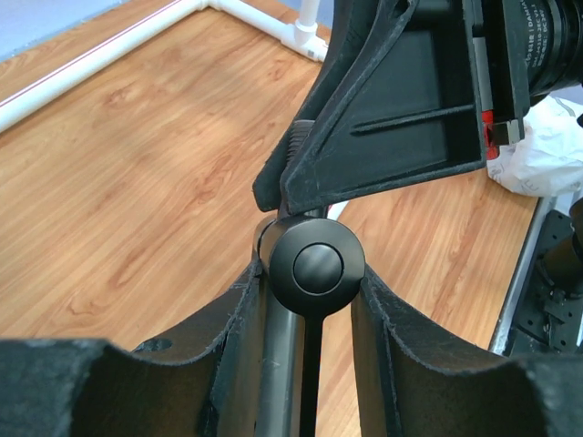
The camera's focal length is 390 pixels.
The z-distance from the camera to the surface at (63,316) is 37.9 centimetres.
In camera coordinates, the surface at (502,323) has a depth of 42.9 centimetres.
Straight-line distance, the surface at (173,68) to the surface at (211,356): 59.2 centimetres.
The depth of the surface at (3,216) is 42.6 centimetres.
The camera is separated from the surface at (114,93) by 54.1 centimetres.
From the viewpoint of this photo, the surface at (211,356) is 6.7 centimetres away.
The photo places the surface at (173,68) at a depth of 58.4 centimetres.
